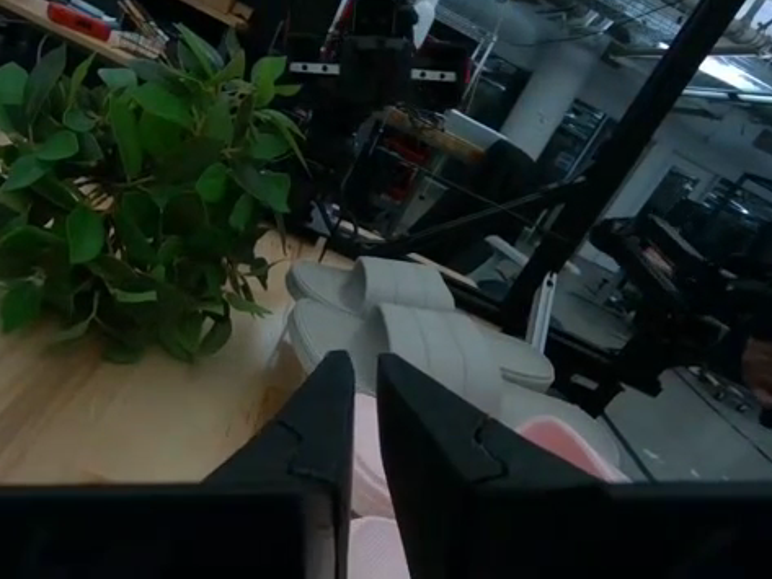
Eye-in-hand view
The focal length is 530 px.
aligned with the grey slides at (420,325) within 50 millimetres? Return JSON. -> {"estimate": false}
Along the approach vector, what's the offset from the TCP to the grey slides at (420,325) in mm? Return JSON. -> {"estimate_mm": 238}
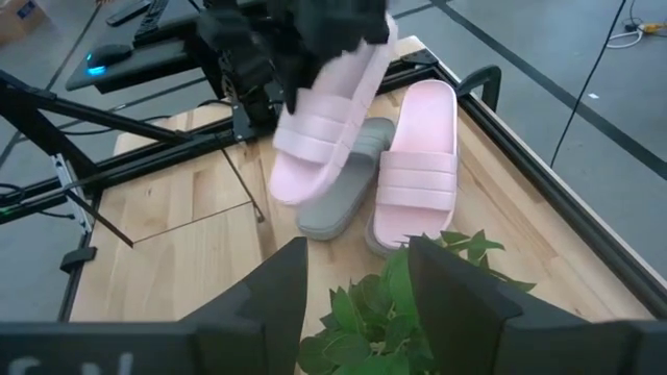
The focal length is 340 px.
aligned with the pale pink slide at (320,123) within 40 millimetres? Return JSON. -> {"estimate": true}
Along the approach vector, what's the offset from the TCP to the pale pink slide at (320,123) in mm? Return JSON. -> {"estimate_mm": 256}
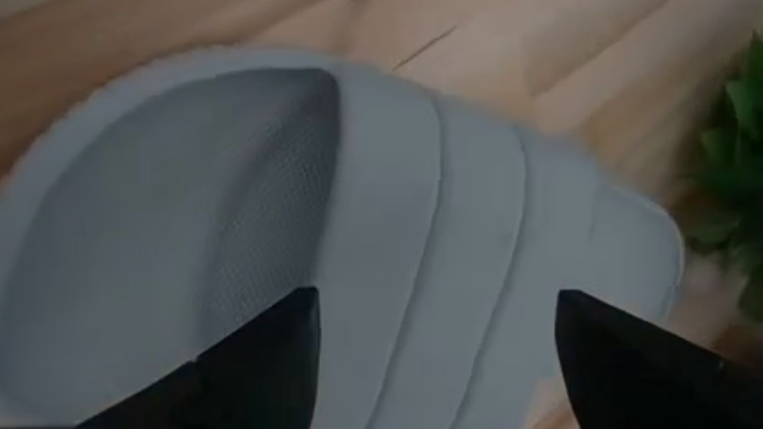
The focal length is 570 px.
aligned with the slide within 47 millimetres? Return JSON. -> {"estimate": true}
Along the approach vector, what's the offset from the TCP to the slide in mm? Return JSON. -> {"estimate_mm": 9}
